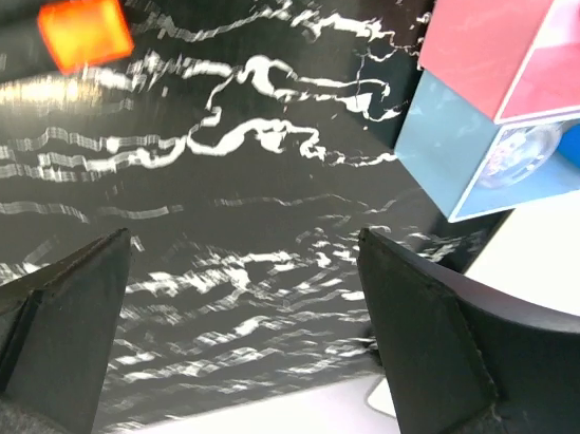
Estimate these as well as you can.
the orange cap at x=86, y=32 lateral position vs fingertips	0.07 m to the left.
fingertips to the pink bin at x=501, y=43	0.16 m.
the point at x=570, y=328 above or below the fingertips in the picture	Below.
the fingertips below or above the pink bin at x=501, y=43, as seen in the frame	Below.
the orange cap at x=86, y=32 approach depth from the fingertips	0.08 m.
